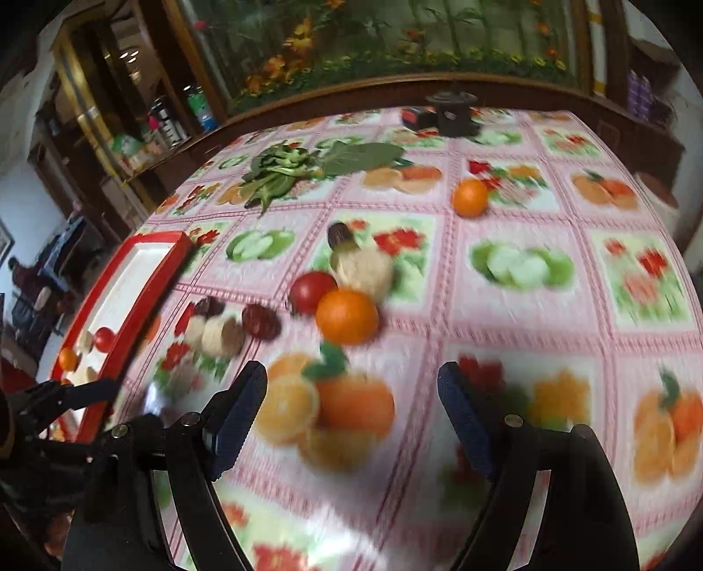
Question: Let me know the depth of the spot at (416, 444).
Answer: roughly 0.122 metres

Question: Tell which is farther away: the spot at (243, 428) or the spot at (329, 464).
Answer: the spot at (329, 464)

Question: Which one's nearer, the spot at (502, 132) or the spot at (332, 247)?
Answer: the spot at (332, 247)

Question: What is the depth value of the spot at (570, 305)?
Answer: roughly 0.137 metres

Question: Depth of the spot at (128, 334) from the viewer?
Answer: roughly 0.207 metres

